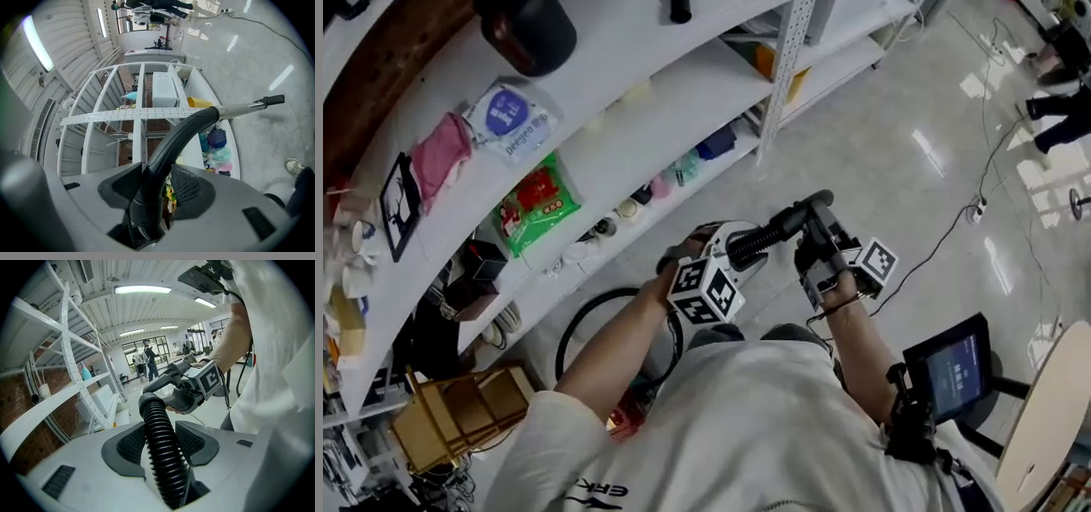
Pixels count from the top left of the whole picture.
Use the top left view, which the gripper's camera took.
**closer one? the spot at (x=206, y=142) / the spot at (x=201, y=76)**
Going with the spot at (x=206, y=142).

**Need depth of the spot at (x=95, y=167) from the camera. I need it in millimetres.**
Looks like 508 mm.

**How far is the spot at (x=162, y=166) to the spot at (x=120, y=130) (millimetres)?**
1143 mm or so.

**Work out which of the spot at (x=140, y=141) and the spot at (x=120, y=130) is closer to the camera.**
The spot at (x=140, y=141), it seems.

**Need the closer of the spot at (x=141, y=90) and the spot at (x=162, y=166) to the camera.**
The spot at (x=162, y=166) sits closer.

